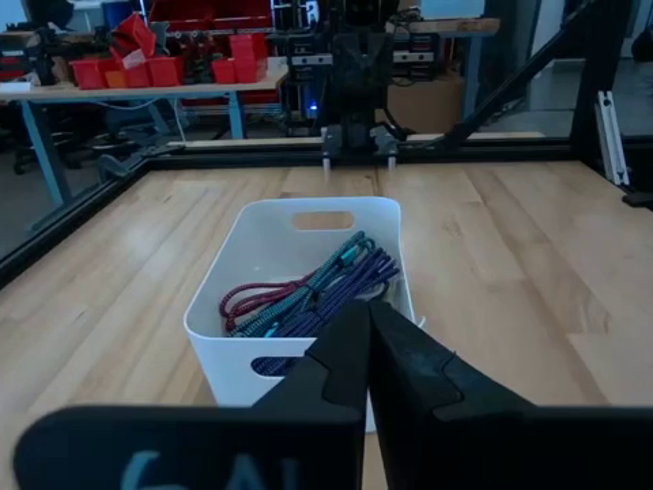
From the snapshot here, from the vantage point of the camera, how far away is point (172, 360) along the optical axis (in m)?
0.342

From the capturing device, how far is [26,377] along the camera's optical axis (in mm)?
331

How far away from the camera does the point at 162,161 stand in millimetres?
777

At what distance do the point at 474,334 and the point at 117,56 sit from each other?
7.548 feet

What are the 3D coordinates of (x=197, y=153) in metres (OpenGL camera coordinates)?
(-0.235, 0.167, -0.808)

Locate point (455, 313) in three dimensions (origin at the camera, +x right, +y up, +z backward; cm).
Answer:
(11.1, -6.0, -37.9)

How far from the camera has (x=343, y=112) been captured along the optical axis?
716 mm

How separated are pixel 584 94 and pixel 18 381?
31.98 inches

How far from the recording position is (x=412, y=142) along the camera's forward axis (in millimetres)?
782

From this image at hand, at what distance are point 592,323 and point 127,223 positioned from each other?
0.539m

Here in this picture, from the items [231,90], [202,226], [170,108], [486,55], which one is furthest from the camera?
[170,108]

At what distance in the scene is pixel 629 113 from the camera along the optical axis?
3918 millimetres

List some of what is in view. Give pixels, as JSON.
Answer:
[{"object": "cables", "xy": [317, 289]}]

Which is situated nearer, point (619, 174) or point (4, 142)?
point (619, 174)

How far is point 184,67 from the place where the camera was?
7.131 feet

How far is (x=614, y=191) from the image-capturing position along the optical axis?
0.608m

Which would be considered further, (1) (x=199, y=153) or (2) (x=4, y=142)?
(2) (x=4, y=142)

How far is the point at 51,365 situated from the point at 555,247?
1.609 feet
